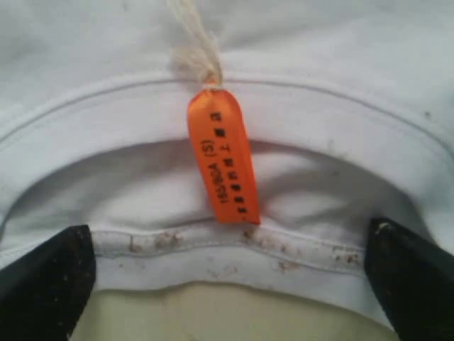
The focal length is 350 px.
Q: If I'm looking through this camera, how far away is the white T-shirt? A rough figure will do.
A: Approximately 10 cm.
